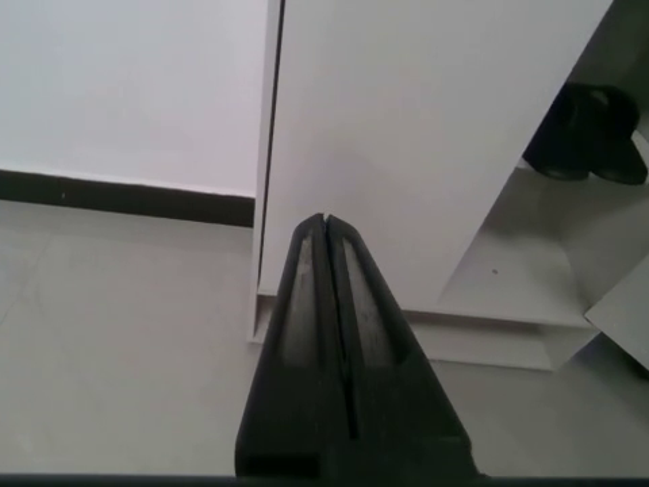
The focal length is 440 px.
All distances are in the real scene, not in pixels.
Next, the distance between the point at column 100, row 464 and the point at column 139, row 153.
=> 39.4cm
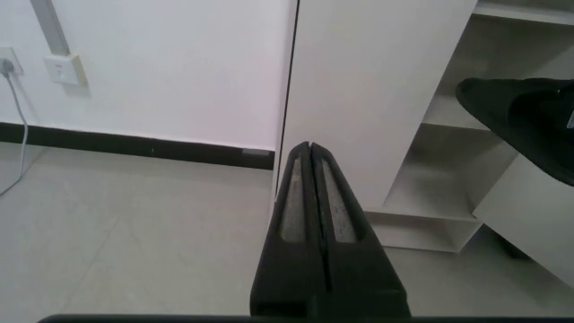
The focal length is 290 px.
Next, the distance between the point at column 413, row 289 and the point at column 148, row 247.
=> 53.3cm
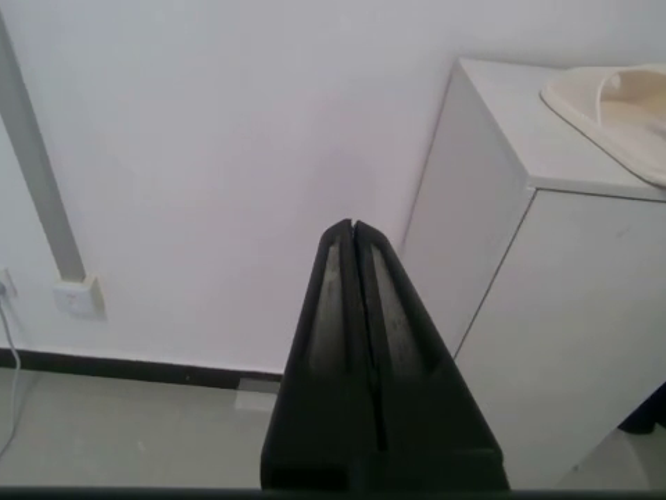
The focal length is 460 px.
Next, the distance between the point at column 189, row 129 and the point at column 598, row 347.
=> 46.6cm
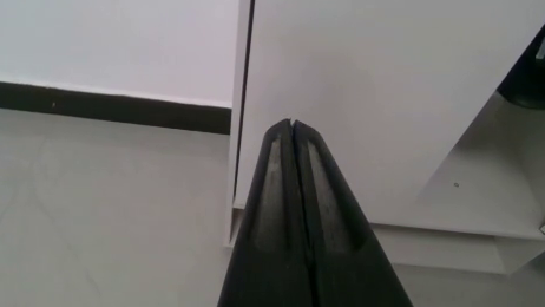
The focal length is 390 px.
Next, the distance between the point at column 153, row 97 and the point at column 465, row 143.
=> 46.8cm
